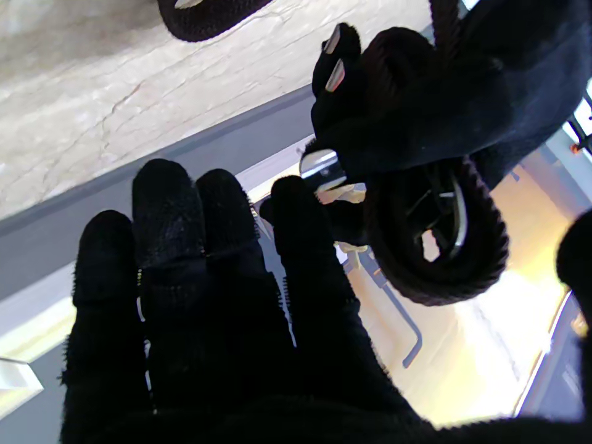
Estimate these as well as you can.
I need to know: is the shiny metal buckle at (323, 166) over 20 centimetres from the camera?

Nope

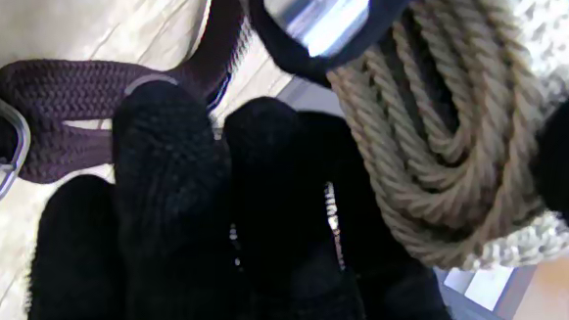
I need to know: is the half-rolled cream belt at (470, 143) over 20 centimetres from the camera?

Nope

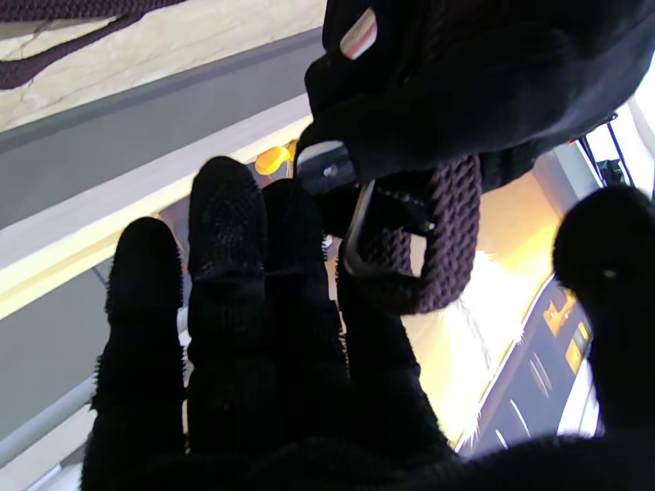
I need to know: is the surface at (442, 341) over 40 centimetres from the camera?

Yep

